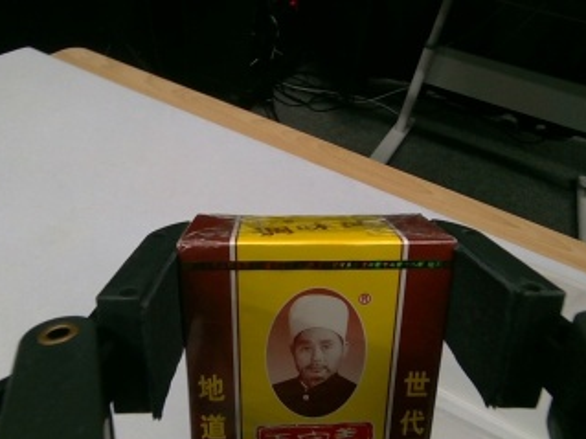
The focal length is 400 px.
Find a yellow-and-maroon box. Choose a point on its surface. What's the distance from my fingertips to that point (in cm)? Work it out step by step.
Where the fingertips would meet: at (308, 243), depth ≈ 11.2 cm
Yellow-and-maroon box: at (316, 291), depth ≈ 8.6 cm
Ahead = object depth − fingertip depth = 8.6 − 11.2 = -2.6 cm
Right of the fingertips ≈ 0.0 cm
Down from the fingertips ≈ 0.9 cm
Total distance = √(ahead² + right² + down²) = √((-2.6)² + 0.0² + 0.9²) = 2.8 cm
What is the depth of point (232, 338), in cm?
8.8
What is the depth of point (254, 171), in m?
0.397
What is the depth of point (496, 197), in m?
1.523
